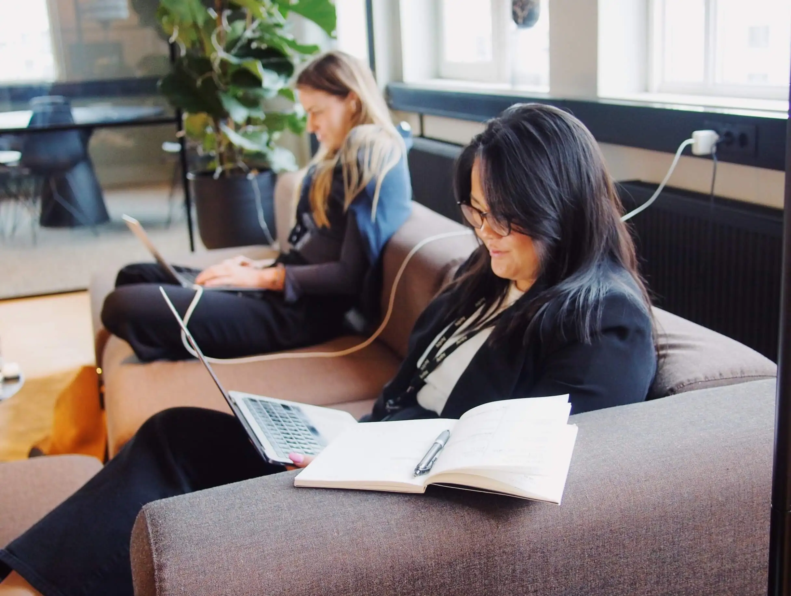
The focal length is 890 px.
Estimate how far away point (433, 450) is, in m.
1.08
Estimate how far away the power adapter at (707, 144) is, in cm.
207.2
